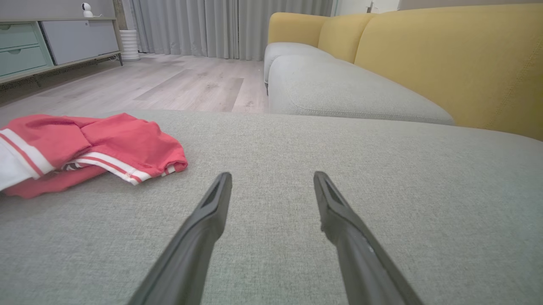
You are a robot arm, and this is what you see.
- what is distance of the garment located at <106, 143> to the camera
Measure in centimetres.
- 21.3 centimetres
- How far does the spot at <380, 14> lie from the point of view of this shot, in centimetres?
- 132.2 centimetres
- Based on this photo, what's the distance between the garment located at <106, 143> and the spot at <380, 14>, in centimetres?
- 171.0 centimetres
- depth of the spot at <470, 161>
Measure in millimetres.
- 289 millimetres
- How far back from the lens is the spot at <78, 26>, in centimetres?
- 171.1 centimetres
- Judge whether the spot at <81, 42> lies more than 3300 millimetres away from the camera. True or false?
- false
